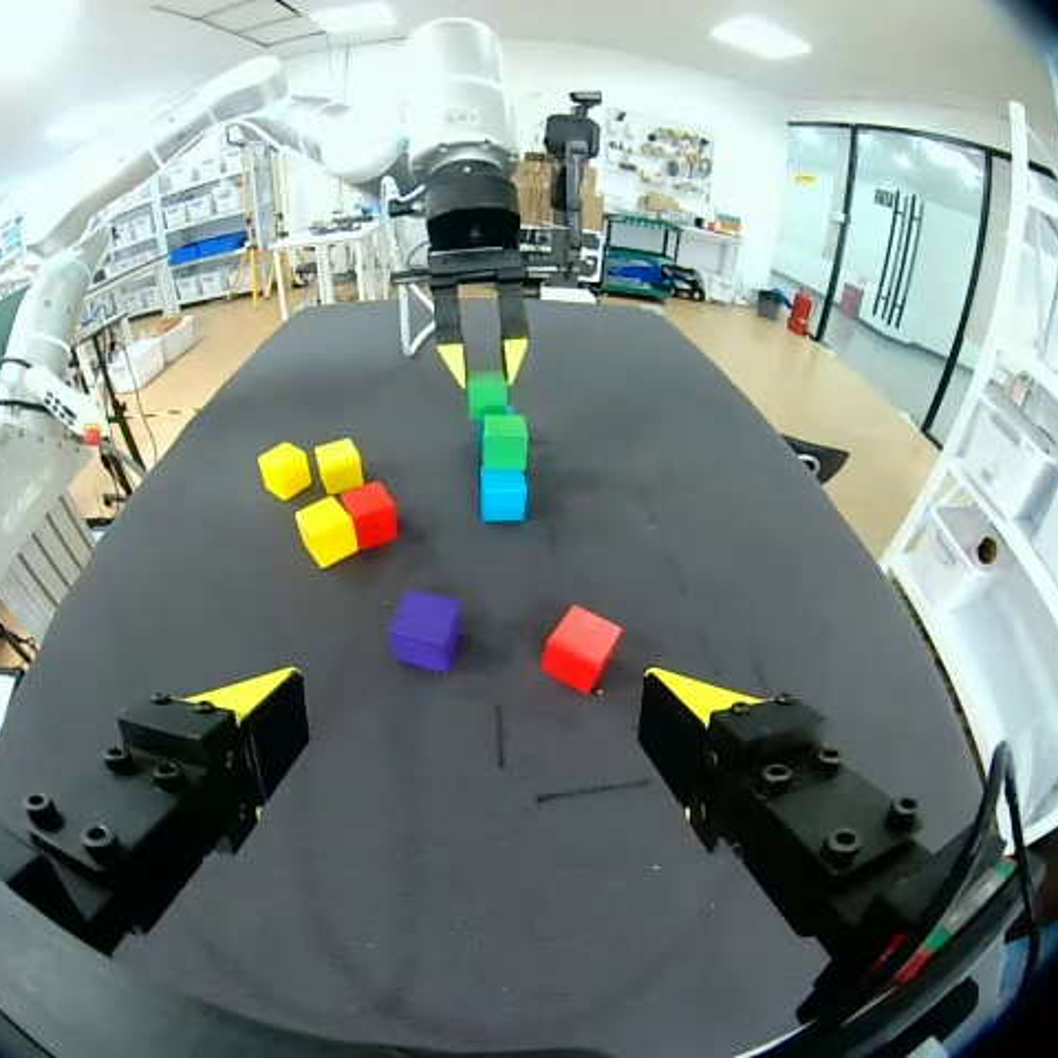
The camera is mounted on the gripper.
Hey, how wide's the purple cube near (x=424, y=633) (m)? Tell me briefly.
0.035 metres wide.

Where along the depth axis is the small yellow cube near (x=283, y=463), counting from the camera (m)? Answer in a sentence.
The small yellow cube near (x=283, y=463) sits about 0.338 metres away.

